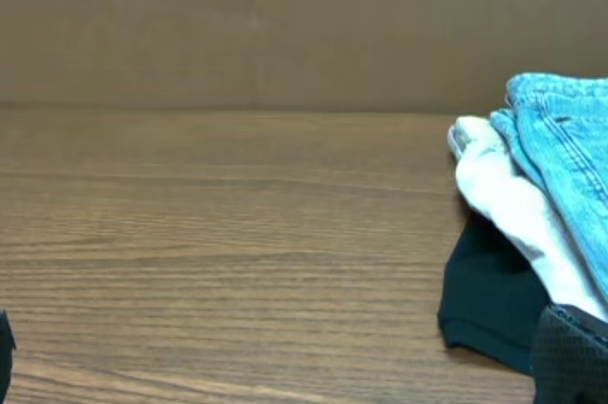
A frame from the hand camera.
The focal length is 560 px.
Q: What left-right shift would put the TCP in line with the black cloth at [493, 289], in mm?
A: right 134 millimetres
Q: Distance from the jaw tips to the black cloth at [493, 289] along the approach axis, in mm?
A: 199 millimetres
